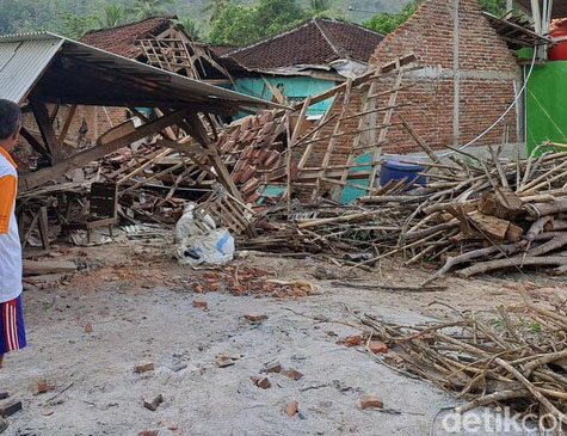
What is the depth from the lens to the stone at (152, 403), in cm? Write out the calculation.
Edges: (143, 406), (163, 398)
Real span parallel to the image plane: about 13.7 cm
Span in the image = sqrt((163 - 143)^2 + (406 - 398)^2) = 22 px
Focal length: about 630 px
Distance from the camera = focal length * real span / span in the image = 630 * 13.7 / 22 = 392.3 cm
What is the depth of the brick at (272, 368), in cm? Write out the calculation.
Edges: (264, 371), (281, 366)
Real span parallel to the image plane: about 13.1 cm
Span in the image = sqrt((281 - 264)^2 + (371 - 366)^2) = 18 px
Distance from the camera = focal length * real span / span in the image = 630 * 13.1 / 18 = 458.5 cm
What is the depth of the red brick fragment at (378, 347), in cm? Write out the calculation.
Edges: (368, 347), (387, 347)
Real span parallel to the image plane: about 14.6 cm
Span in the image = 387 - 368 = 19 px
Distance from the camera = focal length * real span / span in the image = 630 * 14.6 / 19 = 484.1 cm
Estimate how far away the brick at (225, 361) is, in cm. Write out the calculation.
Edges: (215, 362), (235, 362)
Real span parallel to the image plane: about 14.9 cm
Span in the image = 235 - 215 = 20 px
Distance from the camera = focal length * real span / span in the image = 630 * 14.9 / 20 = 469.4 cm
